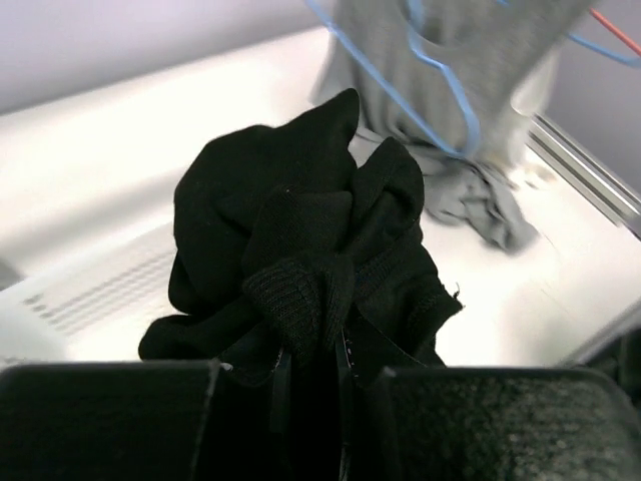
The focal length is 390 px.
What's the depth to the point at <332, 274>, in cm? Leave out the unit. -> 10.4
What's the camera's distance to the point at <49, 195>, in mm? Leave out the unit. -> 529
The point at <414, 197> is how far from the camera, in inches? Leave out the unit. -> 6.2
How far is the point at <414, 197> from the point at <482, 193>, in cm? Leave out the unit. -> 44.5
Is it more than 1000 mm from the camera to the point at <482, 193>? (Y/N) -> N
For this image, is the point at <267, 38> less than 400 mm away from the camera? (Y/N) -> N
